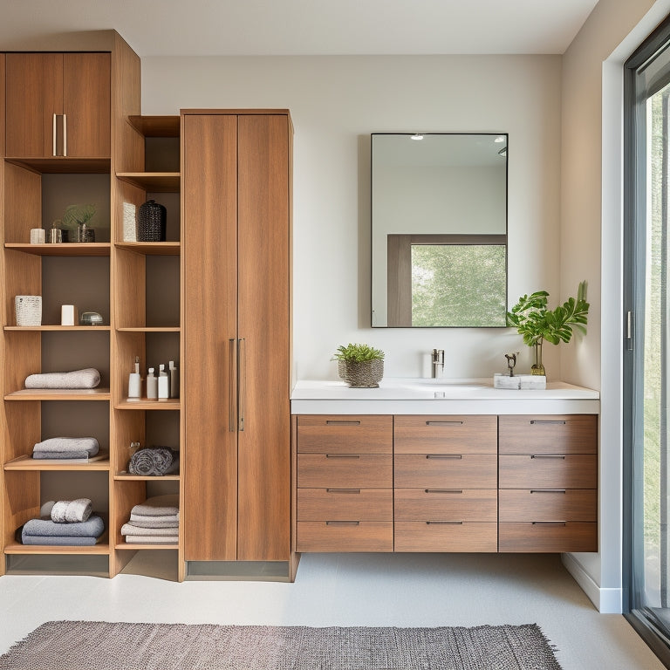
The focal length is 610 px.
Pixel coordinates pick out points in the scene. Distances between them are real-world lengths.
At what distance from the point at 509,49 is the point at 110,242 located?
2.34 m

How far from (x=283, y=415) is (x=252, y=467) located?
0.29m

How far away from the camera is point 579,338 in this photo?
9.87 feet

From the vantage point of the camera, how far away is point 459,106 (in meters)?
3.35

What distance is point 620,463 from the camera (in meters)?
2.72

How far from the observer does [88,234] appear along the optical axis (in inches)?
123

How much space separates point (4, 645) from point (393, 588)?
1.65 m

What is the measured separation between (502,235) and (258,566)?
2147 millimetres

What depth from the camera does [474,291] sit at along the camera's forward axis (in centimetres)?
335

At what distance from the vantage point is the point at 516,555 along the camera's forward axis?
3.29 m

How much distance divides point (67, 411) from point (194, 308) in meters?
1.08

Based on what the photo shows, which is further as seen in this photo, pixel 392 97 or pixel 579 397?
pixel 392 97

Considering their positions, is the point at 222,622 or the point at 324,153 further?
the point at 324,153

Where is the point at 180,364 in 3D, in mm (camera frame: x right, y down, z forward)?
(-785, 148, 3084)

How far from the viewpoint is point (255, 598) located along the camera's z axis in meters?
2.77

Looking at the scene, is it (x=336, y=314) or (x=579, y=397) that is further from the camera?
(x=336, y=314)

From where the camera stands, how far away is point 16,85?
9.97ft

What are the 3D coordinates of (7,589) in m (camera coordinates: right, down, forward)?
(-1.55, 1.20, 2.88)

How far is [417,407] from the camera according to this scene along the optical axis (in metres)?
2.85

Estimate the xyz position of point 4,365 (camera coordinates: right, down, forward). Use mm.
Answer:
(-1667, 152, 3070)

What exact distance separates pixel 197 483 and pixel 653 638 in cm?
204
